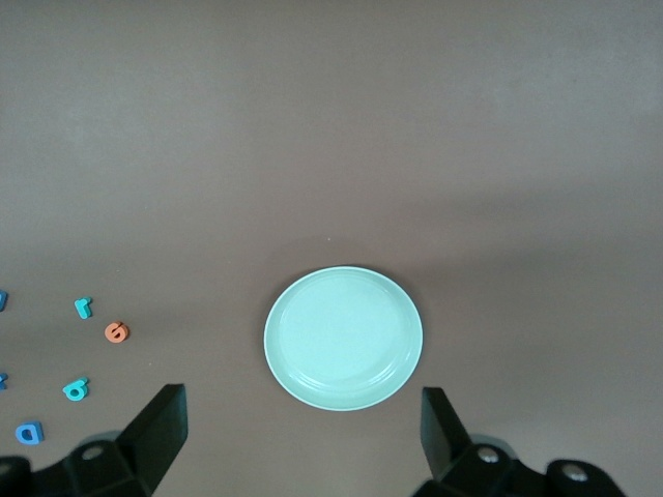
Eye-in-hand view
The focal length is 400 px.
Would moving the gripper 10 cm in its pointing direction leave it still before the pale mint-green round plate at (344, 333)? Reply YES or NO. Answer: YES
Does the pale mint-green round plate at (344, 333) lie on the left-hand or right-hand side of the gripper? Answer: right
